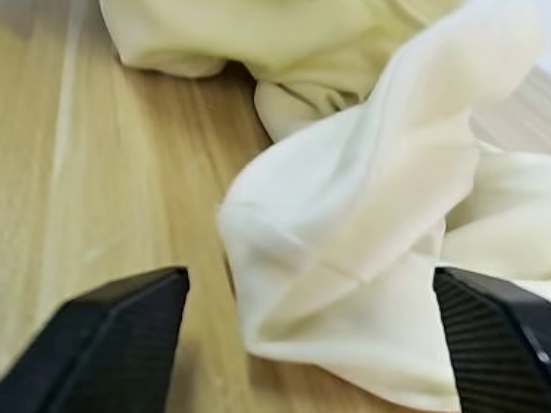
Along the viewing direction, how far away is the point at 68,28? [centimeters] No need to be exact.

About 22 cm

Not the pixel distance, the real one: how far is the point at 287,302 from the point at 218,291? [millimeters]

About 37 mm

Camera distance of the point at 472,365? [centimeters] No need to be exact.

About 8 cm

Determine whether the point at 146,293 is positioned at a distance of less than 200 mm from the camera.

Yes

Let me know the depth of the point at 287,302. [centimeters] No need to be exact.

About 10 cm

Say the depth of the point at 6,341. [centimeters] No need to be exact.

About 10 cm

